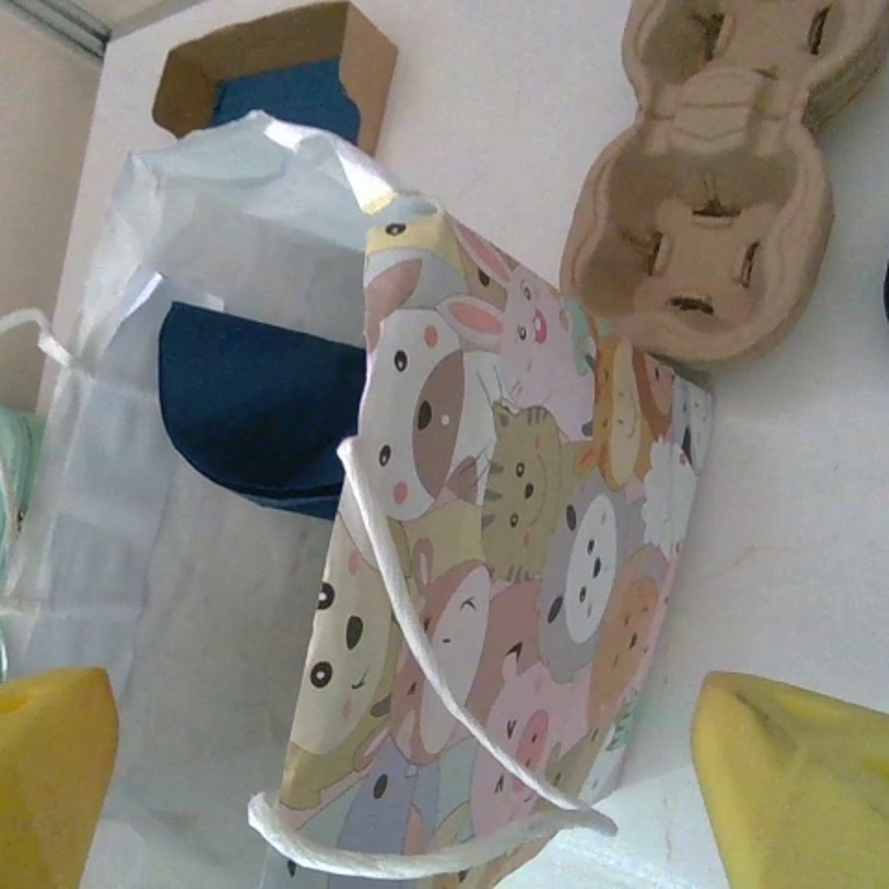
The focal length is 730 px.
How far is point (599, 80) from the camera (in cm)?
43.2
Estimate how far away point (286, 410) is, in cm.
24.7
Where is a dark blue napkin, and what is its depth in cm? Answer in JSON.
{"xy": [260, 399], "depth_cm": 24.4}
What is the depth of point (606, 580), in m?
0.26
